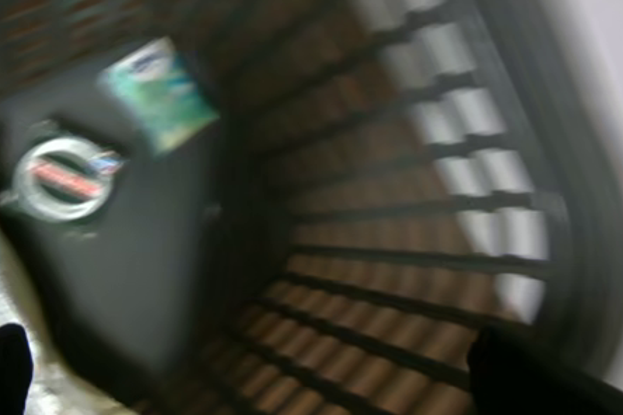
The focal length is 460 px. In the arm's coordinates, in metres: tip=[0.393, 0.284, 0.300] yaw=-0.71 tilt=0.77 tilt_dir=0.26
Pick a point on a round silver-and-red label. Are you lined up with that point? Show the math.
Round silver-and-red label: pixel (69, 180)
Where the gripper would land, going straight down: (62, 287)
Gap right in the image ≈ -0.002 m
Gap up in the image ≈ 0.080 m
Image right, in the arm's axes = (cos(yaw), sin(yaw)) = (cos(-0.71), sin(-0.71)) = (0.758, -0.652)
Image up, in the arm's axes = (-sin(yaw), cos(yaw)) = (0.652, 0.758)
Move = gap right × image right + gap up × image up = -0.002 × (0.758, -0.652) + 0.080 × (0.652, 0.758) = (0.051, 0.062) m
New position = tip + move = (0.393, 0.284) + (0.051, 0.062) = (0.444, 0.346) m
Distance to move = √(0.051² + 0.062²) = 0.080 m
Lined up (within 0.02 m)? 0.080 ≥ 0.02, so no
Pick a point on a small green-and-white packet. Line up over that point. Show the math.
Small green-and-white packet: pixel (156, 94)
Where the gripper would land, going straight down: (62, 287)
Gap right in the image ≈ 0.059 m
Gap up in the image ≈ 0.155 m
Image right, in the arm's axes = (cos(yaw), sin(yaw)) = (cos(-0.71), sin(-0.71)) = (0.758, -0.652)
Image up, in the arm's axes = (-sin(yaw), cos(yaw)) = (0.652, 0.758)
Move = gap right × image right + gap up × image up = 0.059 × (0.758, -0.652) + 0.155 × (0.652, 0.758) = (0.146, 0.079) m
New position = tip + move = (0.393, 0.284) + (0.146, 0.079) = (0.539, 0.363) m
Distance to move = √(0.146² + 0.079²) = 0.166 m
Already lined up (within 0.02 m)? 0.166 ≥ 0.02, so no
